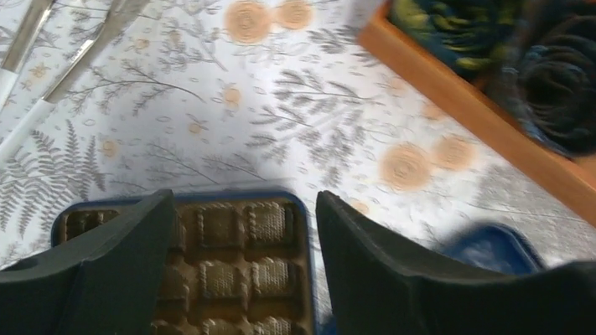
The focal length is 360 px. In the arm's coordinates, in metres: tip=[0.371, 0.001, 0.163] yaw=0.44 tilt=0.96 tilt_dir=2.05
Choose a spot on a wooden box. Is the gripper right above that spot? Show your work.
Wooden box: pixel (571, 178)
Going straight down, the gripper lands at: (255, 191)
Offset right in the image ≈ 0.219 m
Offset up in the image ≈ 0.010 m
Image right, in the arm's axes = (cos(yaw), sin(yaw)) = (cos(0.44), sin(0.44)) = (0.905, 0.426)
Image up, in the arm's axes = (-sin(yaw), cos(yaw)) = (-0.426, 0.905)
Move = offset right × image right + offset up × image up = 0.219 × (0.905, 0.426) + 0.010 × (-0.426, 0.905) = (0.194, 0.102) m
Target = tip + move = (0.371, 0.001) + (0.194, 0.102) = (0.565, 0.103) m
Length of the move = √(0.194² + 0.102²) = 0.219 m
Lined up (within 0.02 m)? 0.219 ≥ 0.02, so no
